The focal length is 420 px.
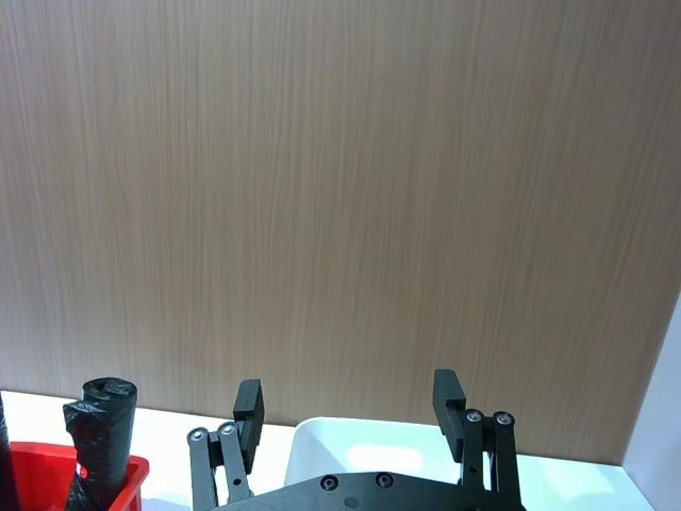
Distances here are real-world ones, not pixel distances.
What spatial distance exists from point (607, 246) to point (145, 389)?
62.4cm

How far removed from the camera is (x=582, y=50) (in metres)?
0.42

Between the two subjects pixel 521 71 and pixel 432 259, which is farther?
pixel 432 259

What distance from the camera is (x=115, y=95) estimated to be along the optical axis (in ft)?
1.58

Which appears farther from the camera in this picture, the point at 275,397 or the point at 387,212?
the point at 275,397

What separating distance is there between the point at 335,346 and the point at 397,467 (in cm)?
16.3

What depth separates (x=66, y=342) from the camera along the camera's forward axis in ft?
1.90

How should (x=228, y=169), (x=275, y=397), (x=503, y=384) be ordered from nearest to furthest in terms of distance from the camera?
(x=228, y=169) → (x=503, y=384) → (x=275, y=397)

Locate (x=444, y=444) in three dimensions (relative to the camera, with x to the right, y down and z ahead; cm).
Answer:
(10.8, 19.2, 42.5)

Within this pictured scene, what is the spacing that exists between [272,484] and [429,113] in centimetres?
45.8

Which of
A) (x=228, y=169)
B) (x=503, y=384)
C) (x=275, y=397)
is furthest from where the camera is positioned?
(x=275, y=397)

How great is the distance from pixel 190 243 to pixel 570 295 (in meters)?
0.46

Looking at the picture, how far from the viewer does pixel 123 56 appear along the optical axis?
0.47 metres

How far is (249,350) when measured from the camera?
21.90 inches

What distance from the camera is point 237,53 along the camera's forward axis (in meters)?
0.45

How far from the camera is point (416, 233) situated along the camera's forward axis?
489 millimetres

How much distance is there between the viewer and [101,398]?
0.36 m

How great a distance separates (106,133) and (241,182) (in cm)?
17.1

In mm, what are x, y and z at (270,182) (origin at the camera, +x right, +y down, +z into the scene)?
(-79, -86, 490)

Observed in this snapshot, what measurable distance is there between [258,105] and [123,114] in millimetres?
162

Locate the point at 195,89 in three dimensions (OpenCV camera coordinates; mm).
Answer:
(-161, -187, 469)

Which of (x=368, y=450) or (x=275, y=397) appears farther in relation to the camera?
(x=275, y=397)

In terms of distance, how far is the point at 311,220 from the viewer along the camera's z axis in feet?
1.63
